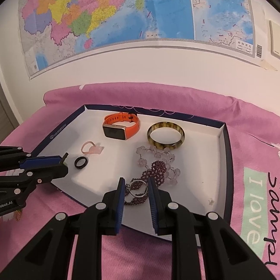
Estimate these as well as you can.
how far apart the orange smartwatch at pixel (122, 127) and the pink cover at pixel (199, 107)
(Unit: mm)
~180mm

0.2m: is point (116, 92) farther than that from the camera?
yes

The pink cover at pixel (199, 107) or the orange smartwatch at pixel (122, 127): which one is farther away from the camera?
Looks like the pink cover.

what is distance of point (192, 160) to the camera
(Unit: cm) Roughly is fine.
It's roughly 18cm from the lens.

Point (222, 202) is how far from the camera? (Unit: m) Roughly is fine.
It's roughly 0.11m from the lens.

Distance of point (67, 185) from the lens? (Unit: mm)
Looks like 161mm.

